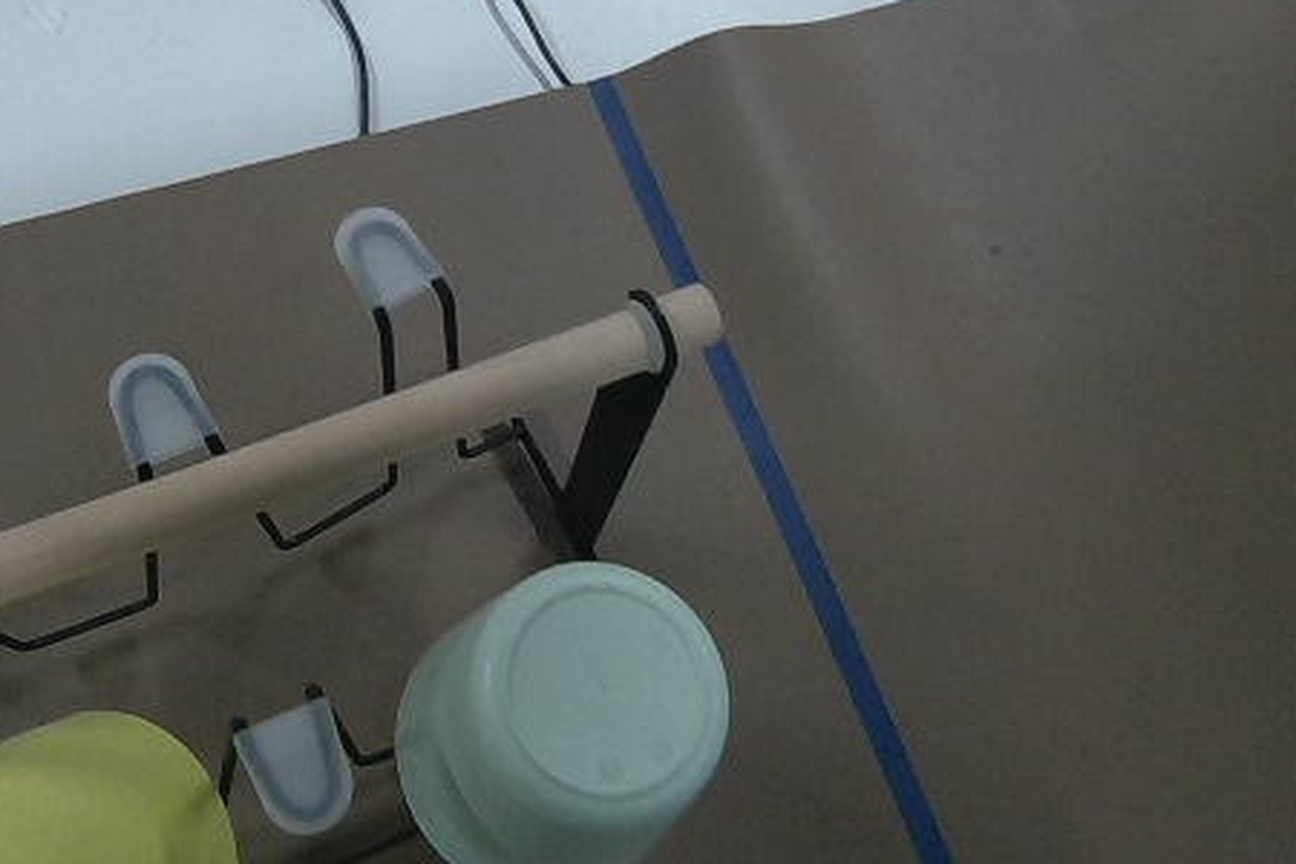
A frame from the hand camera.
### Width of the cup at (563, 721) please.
0.077 meters

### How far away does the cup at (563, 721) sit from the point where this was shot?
0.266 meters

